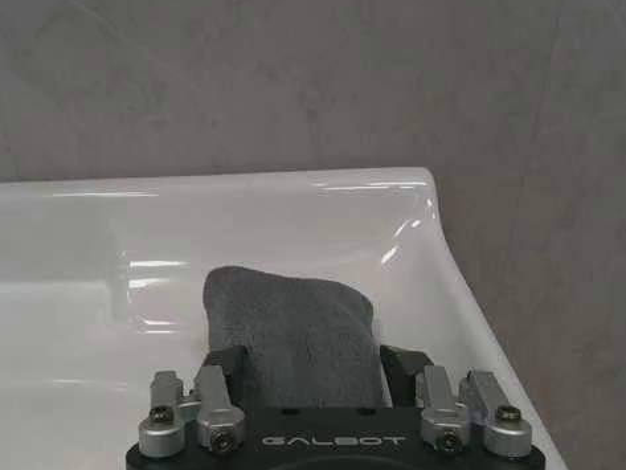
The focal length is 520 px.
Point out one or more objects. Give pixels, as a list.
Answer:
- towel [294,329]

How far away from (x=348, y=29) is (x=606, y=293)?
0.317 meters

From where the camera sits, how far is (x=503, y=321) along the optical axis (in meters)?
0.460

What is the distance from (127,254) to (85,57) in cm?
12.8

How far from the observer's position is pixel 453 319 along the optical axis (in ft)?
0.911

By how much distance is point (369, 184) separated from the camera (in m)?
0.353

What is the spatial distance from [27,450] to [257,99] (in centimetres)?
25.0

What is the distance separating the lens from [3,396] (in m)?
0.286

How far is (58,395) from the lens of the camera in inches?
11.29

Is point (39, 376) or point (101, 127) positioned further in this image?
point (101, 127)

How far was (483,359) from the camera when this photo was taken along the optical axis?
0.806 ft

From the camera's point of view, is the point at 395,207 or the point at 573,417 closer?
the point at 395,207

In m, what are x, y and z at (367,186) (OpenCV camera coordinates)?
(0.036, -0.033, 0.352)

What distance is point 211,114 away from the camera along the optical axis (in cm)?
34.5

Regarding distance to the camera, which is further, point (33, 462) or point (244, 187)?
point (244, 187)

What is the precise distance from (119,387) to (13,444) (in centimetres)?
6.5

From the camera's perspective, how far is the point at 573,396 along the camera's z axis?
20.44 inches

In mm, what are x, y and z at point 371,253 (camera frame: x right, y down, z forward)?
(38, 12, 343)
